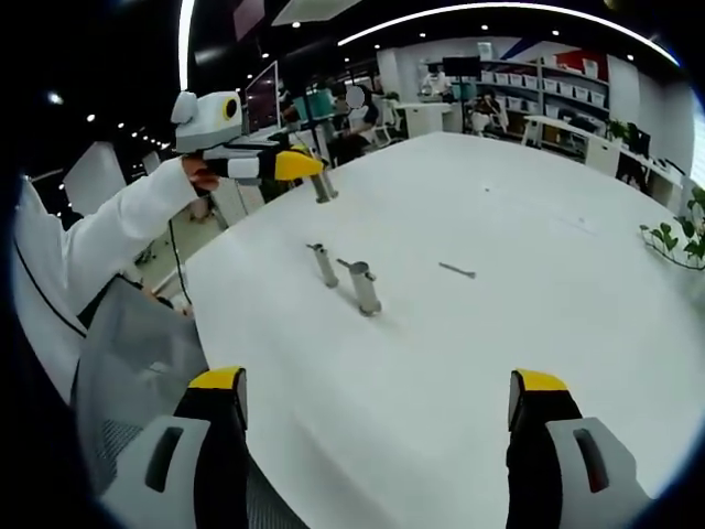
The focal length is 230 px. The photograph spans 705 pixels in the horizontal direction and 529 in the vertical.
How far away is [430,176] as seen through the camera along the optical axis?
531mm

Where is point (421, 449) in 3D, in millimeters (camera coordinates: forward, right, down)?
(147, 45, 146)

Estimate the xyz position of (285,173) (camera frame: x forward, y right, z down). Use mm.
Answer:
(206, -79, -94)

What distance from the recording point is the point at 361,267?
0.740 feet

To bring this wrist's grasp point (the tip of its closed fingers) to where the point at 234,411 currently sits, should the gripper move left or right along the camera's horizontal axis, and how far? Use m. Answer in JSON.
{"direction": "left", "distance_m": 0.055}

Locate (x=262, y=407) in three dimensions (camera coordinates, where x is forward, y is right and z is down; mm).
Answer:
(195, -107, 141)

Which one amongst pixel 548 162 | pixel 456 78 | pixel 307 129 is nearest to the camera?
pixel 548 162

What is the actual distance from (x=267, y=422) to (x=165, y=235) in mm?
4741

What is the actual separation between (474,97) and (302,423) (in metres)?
4.518

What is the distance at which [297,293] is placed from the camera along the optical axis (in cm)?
31.1

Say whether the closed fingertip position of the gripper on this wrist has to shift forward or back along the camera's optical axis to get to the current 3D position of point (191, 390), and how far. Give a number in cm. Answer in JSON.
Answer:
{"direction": "back", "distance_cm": 5.5}

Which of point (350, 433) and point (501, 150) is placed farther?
point (501, 150)

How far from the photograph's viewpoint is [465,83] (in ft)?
8.601

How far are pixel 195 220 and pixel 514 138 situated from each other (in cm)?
598.9

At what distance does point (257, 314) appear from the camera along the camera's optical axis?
0.296 metres

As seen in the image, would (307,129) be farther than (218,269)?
Yes

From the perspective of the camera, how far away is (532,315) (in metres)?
0.212

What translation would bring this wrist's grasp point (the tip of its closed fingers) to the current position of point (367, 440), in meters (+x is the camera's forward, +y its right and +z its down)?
(0.036, -0.003, 0.083)

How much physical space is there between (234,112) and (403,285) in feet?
0.968

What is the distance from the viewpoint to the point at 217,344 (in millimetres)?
266

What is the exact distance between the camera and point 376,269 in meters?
0.318

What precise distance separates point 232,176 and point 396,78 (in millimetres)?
5578

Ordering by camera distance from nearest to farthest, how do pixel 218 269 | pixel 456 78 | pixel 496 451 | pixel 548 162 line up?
1. pixel 496 451
2. pixel 218 269
3. pixel 548 162
4. pixel 456 78

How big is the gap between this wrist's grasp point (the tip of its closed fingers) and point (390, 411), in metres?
0.083

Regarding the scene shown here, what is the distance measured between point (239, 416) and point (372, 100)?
2.929 m

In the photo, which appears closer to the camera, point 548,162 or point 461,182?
point 461,182

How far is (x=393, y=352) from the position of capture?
0.733 feet
